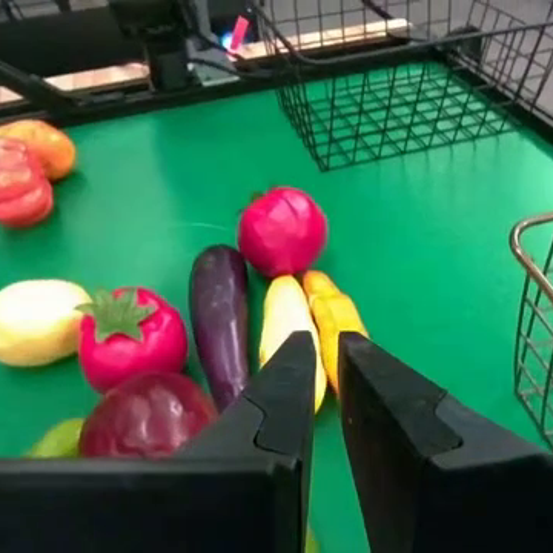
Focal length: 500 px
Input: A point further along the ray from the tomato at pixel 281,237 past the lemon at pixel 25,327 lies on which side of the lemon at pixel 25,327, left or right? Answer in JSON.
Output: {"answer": "left"}
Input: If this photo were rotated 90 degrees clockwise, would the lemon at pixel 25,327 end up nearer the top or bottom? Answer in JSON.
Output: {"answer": "top"}
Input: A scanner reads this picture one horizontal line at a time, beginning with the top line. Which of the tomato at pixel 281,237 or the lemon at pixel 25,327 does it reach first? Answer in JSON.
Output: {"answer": "the tomato"}
